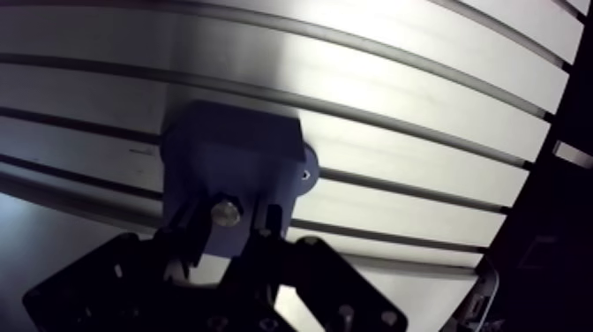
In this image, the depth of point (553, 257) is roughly one hundred sixty-four centimetres.
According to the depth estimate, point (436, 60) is twenty-two centimetres from the camera.
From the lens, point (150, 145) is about twenty-four centimetres away.
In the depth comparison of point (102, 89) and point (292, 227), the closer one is point (102, 89).
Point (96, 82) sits twenty-two centimetres from the camera.
